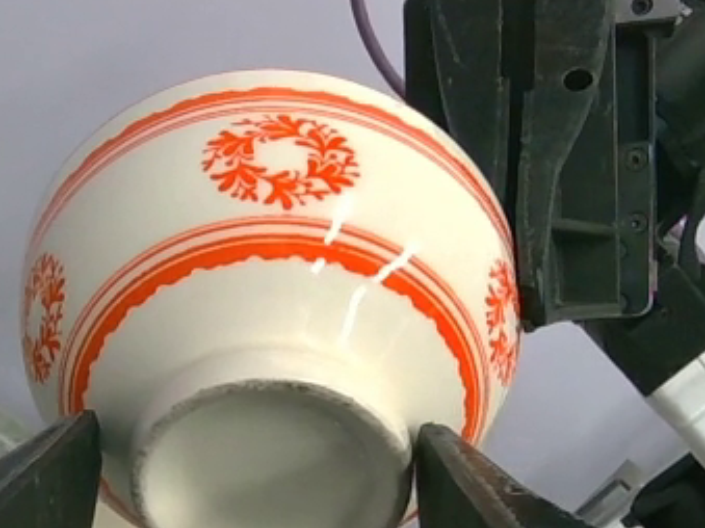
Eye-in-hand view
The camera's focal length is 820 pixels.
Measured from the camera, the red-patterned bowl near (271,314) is 5.2 inches away.
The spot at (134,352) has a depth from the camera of 5.3 inches.
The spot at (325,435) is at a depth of 5.3 inches.
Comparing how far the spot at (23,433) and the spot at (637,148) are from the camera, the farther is the spot at (23,433).
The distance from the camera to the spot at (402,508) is 5.6 inches.
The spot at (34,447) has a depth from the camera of 4.8 inches.
